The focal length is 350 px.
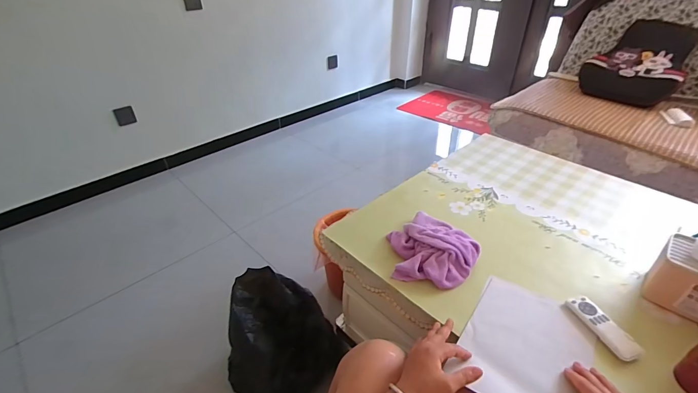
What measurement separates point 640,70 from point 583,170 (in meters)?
0.995

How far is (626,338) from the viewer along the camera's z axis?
0.573 meters

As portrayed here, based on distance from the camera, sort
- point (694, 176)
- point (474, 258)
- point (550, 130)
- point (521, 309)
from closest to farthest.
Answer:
point (521, 309) → point (474, 258) → point (694, 176) → point (550, 130)

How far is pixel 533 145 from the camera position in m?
1.513

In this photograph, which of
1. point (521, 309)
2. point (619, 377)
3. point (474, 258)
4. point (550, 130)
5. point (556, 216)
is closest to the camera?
point (619, 377)

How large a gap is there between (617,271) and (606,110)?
1138 mm

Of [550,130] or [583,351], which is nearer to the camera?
[583,351]

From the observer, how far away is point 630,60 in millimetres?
1634

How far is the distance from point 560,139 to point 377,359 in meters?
1.307

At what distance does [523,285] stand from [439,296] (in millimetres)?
176

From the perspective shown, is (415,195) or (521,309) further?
(415,195)

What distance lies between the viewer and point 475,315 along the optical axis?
0.634m

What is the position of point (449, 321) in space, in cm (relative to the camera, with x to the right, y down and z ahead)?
(17.6, 21.8, 60.3)

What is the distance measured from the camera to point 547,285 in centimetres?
68.9

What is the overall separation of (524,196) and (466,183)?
0.500 feet

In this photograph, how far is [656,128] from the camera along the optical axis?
139.7cm

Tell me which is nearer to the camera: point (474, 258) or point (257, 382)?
point (474, 258)

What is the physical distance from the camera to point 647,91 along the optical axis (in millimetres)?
1557

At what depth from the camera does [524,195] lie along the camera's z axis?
93.8cm

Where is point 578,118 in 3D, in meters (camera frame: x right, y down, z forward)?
(0.973, -0.327, 1.474)

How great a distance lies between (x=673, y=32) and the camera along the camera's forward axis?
156.6 cm

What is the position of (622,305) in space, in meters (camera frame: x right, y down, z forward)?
(0.514, 0.204, 0.646)

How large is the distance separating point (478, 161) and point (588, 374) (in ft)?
2.229
